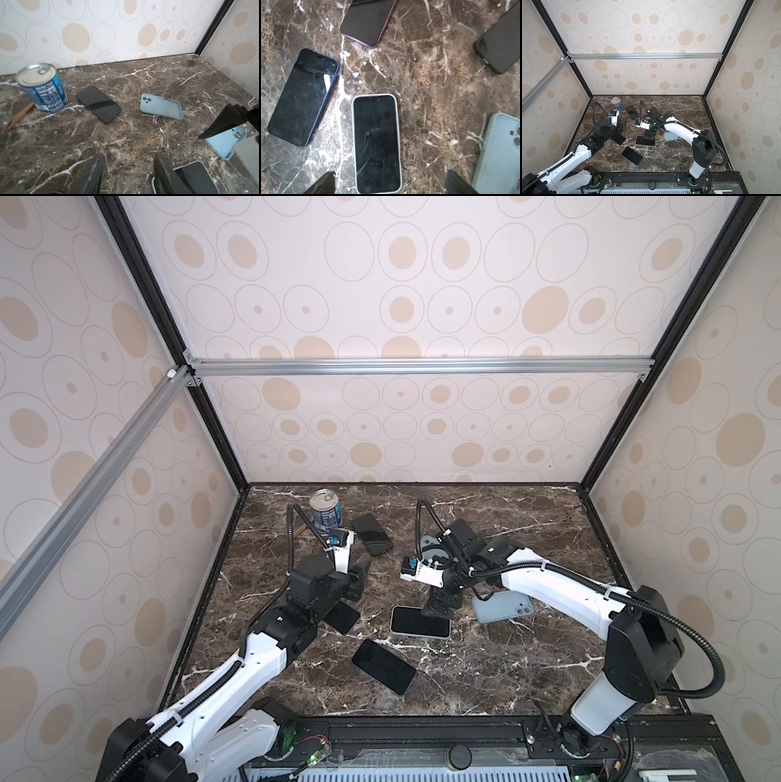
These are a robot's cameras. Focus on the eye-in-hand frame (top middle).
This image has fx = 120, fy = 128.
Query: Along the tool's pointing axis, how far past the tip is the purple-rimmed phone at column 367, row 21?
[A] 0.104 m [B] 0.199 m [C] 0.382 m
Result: B
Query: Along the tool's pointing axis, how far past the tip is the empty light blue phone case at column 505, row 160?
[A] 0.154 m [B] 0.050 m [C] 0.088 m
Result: C
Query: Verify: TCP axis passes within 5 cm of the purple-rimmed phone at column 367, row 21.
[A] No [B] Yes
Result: A
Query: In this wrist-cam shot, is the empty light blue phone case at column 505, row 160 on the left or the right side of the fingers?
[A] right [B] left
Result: A
